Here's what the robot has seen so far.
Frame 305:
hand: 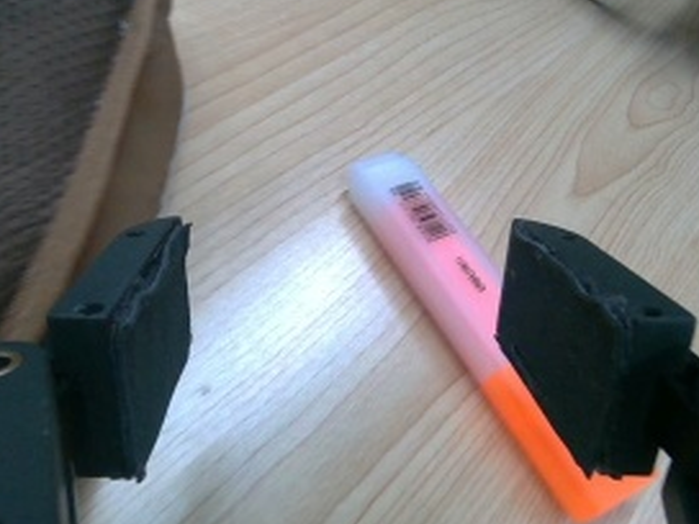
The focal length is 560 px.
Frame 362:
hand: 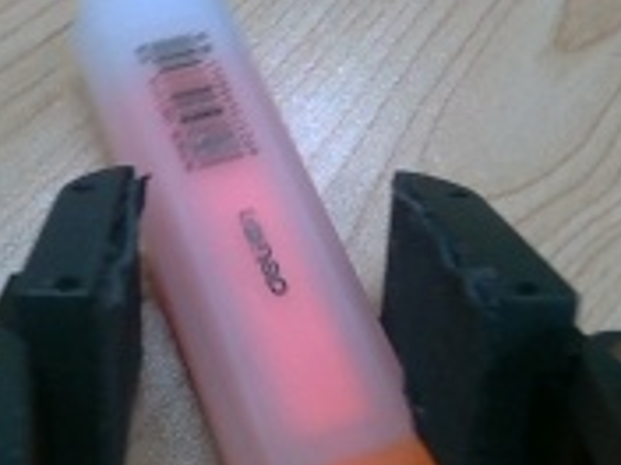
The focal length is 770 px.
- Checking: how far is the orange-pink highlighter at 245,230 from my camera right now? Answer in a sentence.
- The distance from the camera to the orange-pink highlighter at 245,230 is 0.101m.
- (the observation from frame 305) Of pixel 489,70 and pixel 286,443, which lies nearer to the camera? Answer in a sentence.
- Of pixel 489,70 and pixel 286,443, nearest the camera position is pixel 286,443.
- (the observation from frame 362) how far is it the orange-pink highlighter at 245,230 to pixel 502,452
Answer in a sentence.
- A straight line from the orange-pink highlighter at 245,230 to pixel 502,452 would be 0.042m long.
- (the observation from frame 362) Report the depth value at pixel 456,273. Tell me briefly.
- The z-distance from the camera to pixel 456,273 is 0.080m.
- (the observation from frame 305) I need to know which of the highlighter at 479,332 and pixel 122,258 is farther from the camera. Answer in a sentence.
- Between the highlighter at 479,332 and pixel 122,258, the greater distance from the camera belongs to the highlighter at 479,332.
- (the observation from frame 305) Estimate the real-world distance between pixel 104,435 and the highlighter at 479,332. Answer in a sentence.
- A straight line from pixel 104,435 to the highlighter at 479,332 would be 0.109m long.
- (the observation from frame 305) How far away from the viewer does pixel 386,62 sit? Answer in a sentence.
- Judging by eye, pixel 386,62 is 0.242m from the camera.
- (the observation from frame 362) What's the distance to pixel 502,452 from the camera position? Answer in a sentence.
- The distance from the camera to pixel 502,452 comes out to 0.078m.
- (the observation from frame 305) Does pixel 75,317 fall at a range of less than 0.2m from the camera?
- Yes.
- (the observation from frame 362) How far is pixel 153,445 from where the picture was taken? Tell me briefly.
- The camera is separated from pixel 153,445 by 0.101m.
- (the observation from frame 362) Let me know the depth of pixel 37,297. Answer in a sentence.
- Judging by eye, pixel 37,297 is 0.071m from the camera.
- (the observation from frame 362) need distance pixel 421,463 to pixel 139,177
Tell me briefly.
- The distance of pixel 421,463 from pixel 139,177 is about 0.052m.
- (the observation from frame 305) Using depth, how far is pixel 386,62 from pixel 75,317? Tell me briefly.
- Measured in 3D, the distance from pixel 386,62 to pixel 75,317 is 0.202m.
